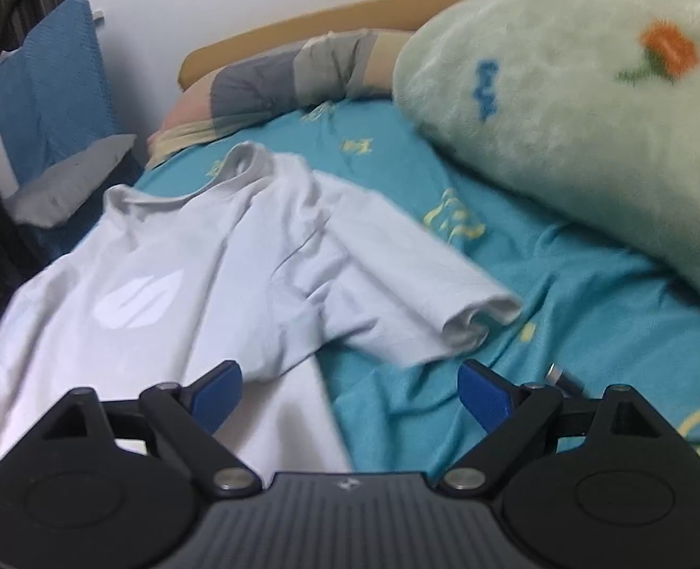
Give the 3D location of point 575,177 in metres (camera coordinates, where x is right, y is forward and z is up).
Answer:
(0.149, 0.223, 0.069)

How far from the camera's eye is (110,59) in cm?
95.8

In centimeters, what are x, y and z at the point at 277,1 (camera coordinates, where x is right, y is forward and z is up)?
(-19.9, 86.2, 76.8)

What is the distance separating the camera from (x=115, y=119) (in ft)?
2.930

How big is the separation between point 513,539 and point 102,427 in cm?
7.8

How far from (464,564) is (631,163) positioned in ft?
0.744

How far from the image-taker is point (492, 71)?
10.33 inches

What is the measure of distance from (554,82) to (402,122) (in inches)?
12.56

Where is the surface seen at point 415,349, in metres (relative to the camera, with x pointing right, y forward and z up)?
(0.034, 0.199, -0.033)

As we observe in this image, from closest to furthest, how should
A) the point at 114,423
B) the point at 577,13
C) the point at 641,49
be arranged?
the point at 114,423 < the point at 641,49 < the point at 577,13

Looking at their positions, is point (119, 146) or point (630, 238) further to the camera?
point (119, 146)

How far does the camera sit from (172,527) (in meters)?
0.044

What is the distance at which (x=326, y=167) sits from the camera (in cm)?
43.2

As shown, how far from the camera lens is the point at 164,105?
106.1cm

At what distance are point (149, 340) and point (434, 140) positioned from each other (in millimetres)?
340

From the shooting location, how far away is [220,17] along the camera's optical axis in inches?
35.06

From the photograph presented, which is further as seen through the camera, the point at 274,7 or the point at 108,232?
the point at 274,7

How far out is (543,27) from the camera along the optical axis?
0.703 ft

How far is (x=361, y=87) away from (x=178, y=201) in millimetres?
377

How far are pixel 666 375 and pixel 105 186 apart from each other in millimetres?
1066

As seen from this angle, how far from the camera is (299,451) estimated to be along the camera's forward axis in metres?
0.166

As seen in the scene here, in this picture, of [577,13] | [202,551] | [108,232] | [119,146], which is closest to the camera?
[202,551]

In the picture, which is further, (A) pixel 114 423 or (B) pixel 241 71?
(B) pixel 241 71
